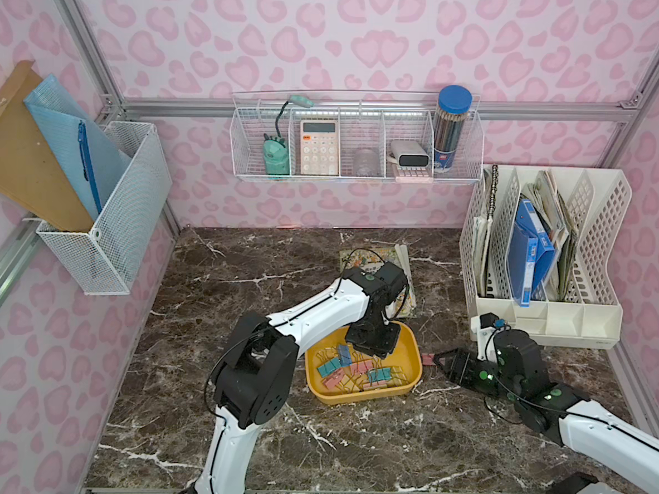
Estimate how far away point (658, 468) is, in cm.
47.4
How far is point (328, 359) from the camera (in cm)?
93.5
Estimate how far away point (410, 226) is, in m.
1.254
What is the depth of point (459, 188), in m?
1.169
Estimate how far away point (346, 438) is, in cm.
85.1
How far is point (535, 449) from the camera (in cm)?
83.5
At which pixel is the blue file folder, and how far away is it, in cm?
(530, 255), 88.3 cm
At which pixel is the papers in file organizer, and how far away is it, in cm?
(542, 195), 96.8 cm
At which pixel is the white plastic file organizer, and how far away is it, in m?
(537, 257), 0.885 m
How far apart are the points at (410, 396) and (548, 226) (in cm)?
47.9
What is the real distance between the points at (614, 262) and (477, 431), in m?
0.604
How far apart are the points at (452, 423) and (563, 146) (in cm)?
74.4
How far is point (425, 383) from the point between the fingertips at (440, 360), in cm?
10.4
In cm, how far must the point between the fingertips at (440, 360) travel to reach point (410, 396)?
12.0
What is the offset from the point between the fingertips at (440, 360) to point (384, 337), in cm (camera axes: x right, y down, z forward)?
-11.7, -5.1, -2.3
